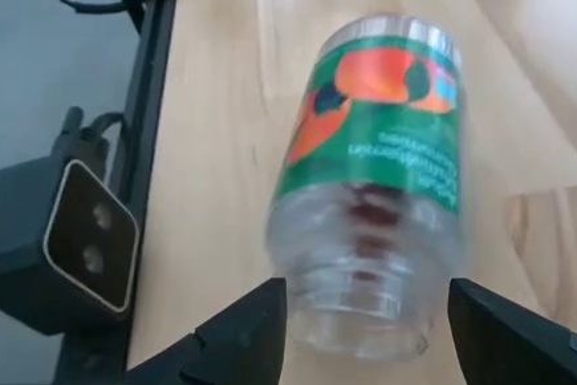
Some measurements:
[INFO] closer object to fingertips the bottle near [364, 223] vs the green label: The bottle
